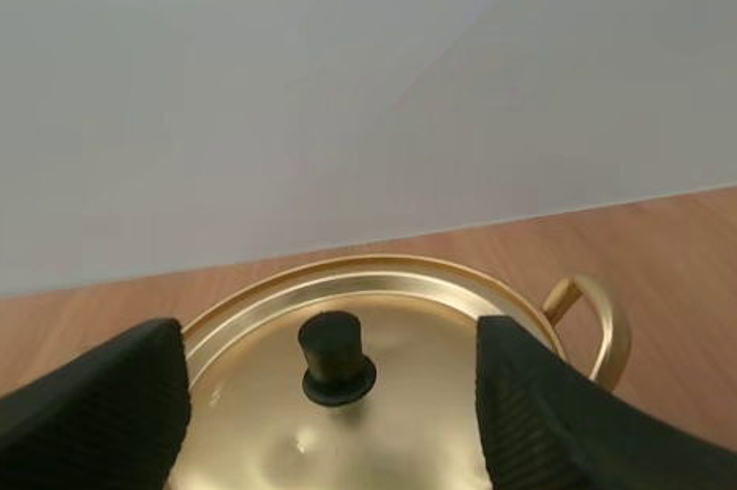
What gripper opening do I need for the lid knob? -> 0.9 inches
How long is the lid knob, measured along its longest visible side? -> 1.3 inches
